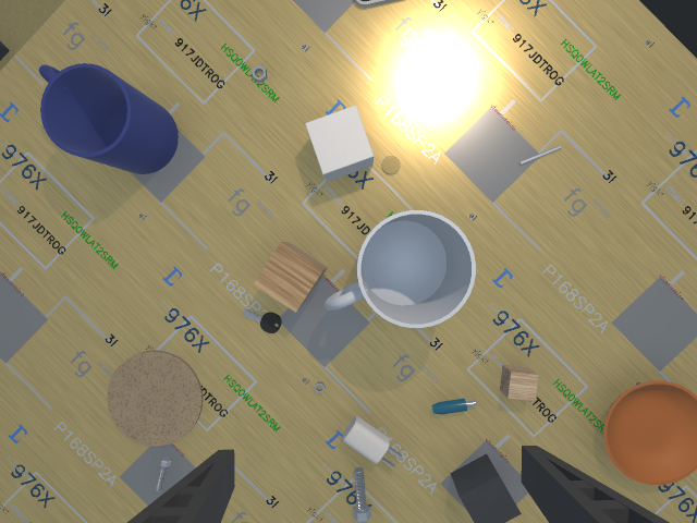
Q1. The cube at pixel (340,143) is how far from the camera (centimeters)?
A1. about 40.0 cm

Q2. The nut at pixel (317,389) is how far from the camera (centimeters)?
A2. about 45.7 cm

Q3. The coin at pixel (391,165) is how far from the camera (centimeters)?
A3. about 44.5 cm

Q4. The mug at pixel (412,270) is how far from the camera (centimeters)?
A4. about 44.7 cm

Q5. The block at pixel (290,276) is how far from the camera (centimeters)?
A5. about 40.8 cm

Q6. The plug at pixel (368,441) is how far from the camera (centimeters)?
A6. about 43.5 cm

